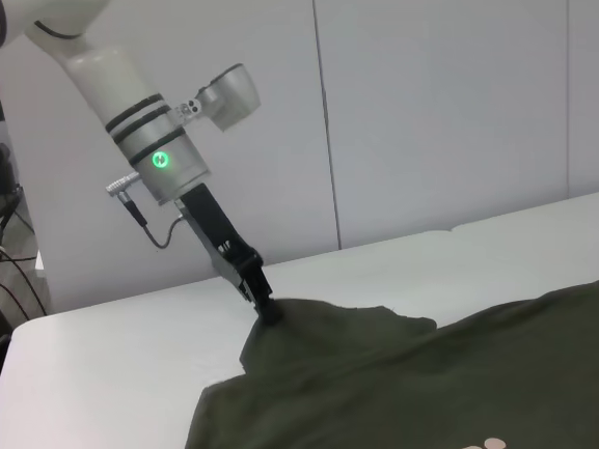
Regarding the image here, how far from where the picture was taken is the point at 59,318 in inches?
30.76

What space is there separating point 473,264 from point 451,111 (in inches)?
10.10

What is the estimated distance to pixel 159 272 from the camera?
2.796 feet

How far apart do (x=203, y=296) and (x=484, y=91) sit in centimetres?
50.3

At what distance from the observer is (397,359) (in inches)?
22.26

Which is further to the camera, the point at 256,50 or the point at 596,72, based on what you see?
the point at 596,72

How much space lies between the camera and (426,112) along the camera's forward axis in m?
0.911

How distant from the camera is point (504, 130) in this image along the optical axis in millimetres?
957

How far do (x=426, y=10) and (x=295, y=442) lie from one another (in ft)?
2.089

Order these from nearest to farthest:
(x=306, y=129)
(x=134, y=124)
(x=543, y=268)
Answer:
(x=134, y=124), (x=543, y=268), (x=306, y=129)

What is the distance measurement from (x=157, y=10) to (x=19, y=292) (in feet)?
4.352

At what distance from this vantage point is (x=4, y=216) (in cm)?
172.4

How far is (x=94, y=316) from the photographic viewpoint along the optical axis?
77.1 centimetres

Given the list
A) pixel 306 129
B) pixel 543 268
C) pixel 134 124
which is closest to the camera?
pixel 134 124

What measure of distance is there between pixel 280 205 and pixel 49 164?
0.992 feet

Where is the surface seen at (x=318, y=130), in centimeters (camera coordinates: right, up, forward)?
(2.6, 13.0, 86.8)

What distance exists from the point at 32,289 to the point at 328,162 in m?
1.228

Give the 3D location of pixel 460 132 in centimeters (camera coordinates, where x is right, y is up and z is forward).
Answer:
(23.7, 13.6, 93.6)

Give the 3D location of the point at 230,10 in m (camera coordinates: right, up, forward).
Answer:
(-0.086, 0.268, 0.799)

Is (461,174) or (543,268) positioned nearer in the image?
(543,268)

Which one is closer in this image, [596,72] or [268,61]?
[268,61]

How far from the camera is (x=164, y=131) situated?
0.565 metres

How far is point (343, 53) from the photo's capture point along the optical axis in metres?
0.854
